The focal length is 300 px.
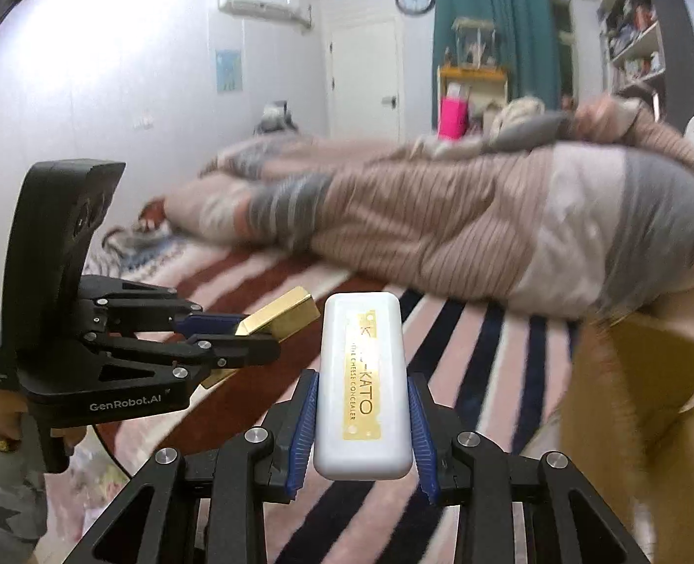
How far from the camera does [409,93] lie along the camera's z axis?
2.633 metres

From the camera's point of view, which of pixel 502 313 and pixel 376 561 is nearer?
pixel 376 561

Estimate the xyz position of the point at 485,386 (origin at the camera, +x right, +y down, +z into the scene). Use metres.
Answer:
(0.159, 0.118, 0.307)

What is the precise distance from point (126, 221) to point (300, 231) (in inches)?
75.12

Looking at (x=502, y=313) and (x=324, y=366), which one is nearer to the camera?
(x=324, y=366)

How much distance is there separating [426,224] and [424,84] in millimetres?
2856

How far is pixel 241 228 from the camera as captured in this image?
607 millimetres

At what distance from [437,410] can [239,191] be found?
66.1 centimetres

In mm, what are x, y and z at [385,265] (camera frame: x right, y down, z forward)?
(64, -27, 505)

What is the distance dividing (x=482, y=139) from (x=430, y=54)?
280.3 centimetres

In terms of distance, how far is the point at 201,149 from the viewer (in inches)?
81.63

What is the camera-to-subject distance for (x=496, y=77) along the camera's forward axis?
193.3 centimetres

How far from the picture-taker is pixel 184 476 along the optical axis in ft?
0.198

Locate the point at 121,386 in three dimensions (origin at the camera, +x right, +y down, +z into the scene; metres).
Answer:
(-0.089, 0.038, 0.089)

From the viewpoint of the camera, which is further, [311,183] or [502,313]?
[311,183]

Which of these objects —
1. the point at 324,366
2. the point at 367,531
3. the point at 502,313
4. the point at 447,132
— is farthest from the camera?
the point at 447,132

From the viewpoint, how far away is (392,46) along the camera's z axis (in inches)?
95.25

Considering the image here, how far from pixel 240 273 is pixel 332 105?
3.263 m

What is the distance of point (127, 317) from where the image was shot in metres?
0.146

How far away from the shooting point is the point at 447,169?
44.9cm

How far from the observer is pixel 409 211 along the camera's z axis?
1.560ft

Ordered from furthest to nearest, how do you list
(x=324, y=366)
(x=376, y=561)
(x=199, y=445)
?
(x=199, y=445) > (x=376, y=561) > (x=324, y=366)

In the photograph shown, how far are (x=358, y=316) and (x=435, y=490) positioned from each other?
0.083 metres
